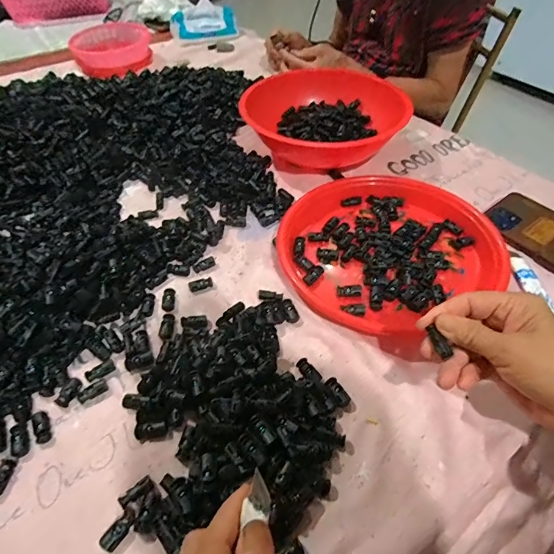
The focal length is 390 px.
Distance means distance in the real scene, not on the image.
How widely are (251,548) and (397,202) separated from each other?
44.6 cm

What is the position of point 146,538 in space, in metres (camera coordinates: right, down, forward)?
(-0.098, 0.196, 0.293)

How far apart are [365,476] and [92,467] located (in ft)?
0.74

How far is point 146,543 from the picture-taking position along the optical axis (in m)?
0.29

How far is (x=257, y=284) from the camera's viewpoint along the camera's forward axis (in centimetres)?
45.5

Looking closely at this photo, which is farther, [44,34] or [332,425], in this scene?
[44,34]

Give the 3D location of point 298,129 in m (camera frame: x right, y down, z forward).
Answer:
(0.035, -0.242, 0.639)

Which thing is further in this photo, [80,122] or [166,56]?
[166,56]

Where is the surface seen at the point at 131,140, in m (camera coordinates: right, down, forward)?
(-0.229, -0.214, 0.614)

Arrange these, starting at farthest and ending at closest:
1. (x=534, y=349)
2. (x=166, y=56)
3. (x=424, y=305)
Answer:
(x=166, y=56) → (x=424, y=305) → (x=534, y=349)

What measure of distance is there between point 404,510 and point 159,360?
0.820 feet

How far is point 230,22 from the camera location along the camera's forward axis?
992 millimetres

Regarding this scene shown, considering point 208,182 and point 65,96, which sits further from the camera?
point 65,96

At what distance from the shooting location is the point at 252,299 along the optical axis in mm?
443

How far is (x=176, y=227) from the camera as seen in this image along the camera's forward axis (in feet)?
1.64

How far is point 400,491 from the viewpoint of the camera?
30.9 centimetres

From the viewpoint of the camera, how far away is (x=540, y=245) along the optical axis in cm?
46.6

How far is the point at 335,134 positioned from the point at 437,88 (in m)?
0.38

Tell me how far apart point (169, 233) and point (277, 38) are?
0.53 m

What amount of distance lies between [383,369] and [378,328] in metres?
0.04

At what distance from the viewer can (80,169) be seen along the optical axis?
0.56 meters

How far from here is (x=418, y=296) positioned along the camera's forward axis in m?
0.42

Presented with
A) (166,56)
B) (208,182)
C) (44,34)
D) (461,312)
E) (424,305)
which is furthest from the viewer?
(44,34)
